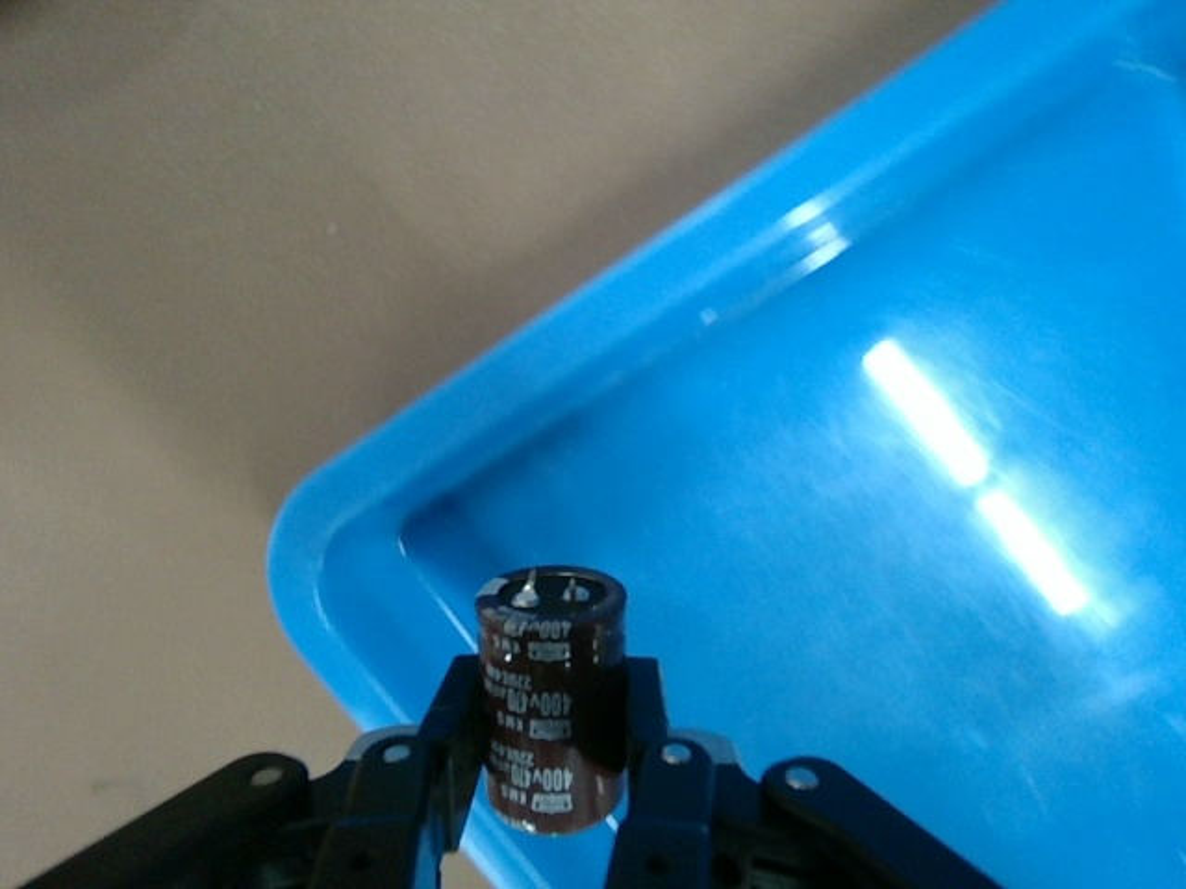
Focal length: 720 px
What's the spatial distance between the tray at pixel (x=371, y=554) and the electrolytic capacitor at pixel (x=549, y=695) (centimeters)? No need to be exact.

The direct distance between the tray at pixel (x=371, y=554) and the electrolytic capacitor at pixel (x=549, y=695) works out to 8 cm.

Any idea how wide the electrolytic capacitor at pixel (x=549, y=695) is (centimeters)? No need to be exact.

The true width of the electrolytic capacitor at pixel (x=549, y=695) is 3 cm.

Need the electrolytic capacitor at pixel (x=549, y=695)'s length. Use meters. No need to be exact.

The length of the electrolytic capacitor at pixel (x=549, y=695) is about 0.05 m.

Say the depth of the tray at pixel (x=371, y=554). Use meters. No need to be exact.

From the viewpoint of this photo, the tray at pixel (x=371, y=554) is 0.19 m away.

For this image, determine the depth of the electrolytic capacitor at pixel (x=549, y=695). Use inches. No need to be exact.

The depth of the electrolytic capacitor at pixel (x=549, y=695) is 5 in.

